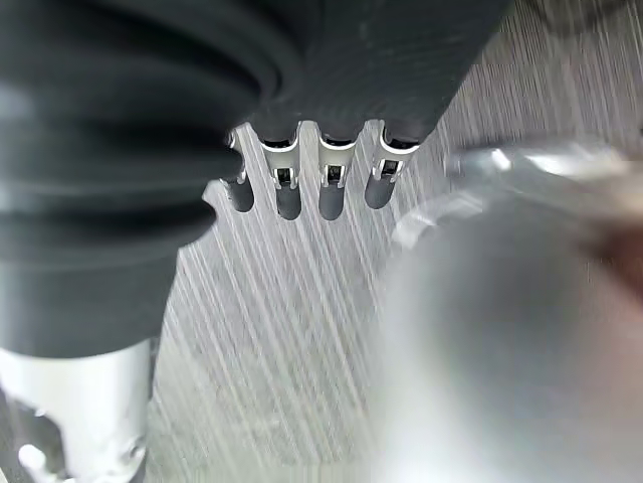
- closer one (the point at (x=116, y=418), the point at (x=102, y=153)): point at (x=102, y=153)
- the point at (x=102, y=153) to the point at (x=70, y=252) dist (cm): 1.5
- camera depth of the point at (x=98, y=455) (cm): 6.2
